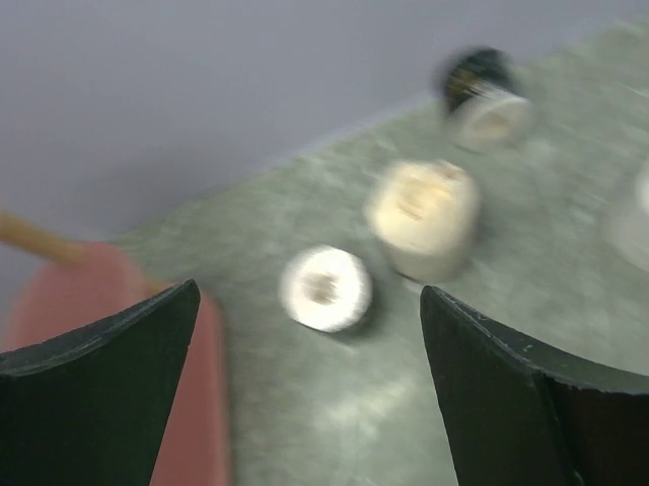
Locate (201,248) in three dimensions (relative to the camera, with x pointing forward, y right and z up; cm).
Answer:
(67.8, -20.8, -0.5)

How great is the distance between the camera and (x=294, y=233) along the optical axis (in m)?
0.632

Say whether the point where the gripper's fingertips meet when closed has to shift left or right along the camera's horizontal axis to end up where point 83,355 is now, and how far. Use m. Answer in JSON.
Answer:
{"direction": "left", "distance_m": 0.043}

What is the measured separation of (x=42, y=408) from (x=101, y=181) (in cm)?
66.2

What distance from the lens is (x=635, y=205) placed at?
491mm

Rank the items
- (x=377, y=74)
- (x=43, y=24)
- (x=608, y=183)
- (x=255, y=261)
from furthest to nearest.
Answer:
1. (x=255, y=261)
2. (x=377, y=74)
3. (x=608, y=183)
4. (x=43, y=24)

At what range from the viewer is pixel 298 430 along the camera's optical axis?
51.1cm

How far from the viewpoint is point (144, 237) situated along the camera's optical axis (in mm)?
729

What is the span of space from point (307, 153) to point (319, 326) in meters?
0.347

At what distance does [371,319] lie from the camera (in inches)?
21.22

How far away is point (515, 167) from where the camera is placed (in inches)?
22.03

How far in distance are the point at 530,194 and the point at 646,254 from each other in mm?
147

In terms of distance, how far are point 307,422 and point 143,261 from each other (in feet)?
1.351

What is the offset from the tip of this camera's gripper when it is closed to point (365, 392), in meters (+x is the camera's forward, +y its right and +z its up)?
(0.355, 0.060, -0.169)

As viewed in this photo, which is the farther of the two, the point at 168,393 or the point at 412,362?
the point at 412,362

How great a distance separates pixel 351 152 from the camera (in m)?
0.659

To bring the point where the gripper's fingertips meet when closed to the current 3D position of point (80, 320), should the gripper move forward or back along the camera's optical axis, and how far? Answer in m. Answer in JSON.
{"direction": "forward", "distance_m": 0.278}

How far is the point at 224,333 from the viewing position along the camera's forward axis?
59.9 cm

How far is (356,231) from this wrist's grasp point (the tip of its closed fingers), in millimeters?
455

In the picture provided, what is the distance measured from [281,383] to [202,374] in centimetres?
11.4

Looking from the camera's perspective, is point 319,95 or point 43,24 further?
point 319,95

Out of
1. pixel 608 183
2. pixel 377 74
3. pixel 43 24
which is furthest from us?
pixel 377 74

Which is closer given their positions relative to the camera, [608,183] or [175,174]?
[608,183]

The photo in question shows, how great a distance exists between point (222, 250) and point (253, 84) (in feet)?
0.878

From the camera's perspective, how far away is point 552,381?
6.5 centimetres

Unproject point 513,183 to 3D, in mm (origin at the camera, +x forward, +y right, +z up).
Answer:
(551, 266, 86)

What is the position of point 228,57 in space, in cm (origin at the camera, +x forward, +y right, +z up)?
(50.6, -12.1, 24.2)
